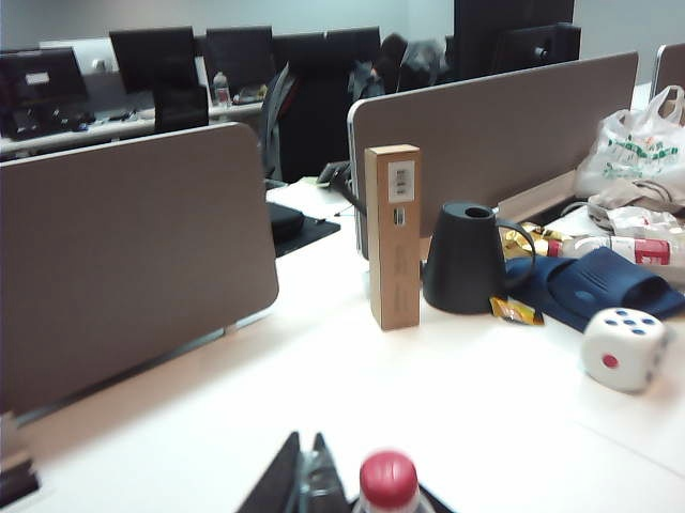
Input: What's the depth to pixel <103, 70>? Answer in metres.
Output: 3.774 metres from the camera.
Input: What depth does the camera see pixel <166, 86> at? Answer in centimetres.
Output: It's about 346.4 centimetres away.
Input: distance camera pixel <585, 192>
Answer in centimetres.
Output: The depth is 128.5 centimetres.
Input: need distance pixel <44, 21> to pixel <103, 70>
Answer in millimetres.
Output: Roughly 793 millimetres in a straight line.
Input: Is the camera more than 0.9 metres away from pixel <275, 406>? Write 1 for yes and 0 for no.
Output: 0
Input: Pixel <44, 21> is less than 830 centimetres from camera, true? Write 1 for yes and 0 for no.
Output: 1
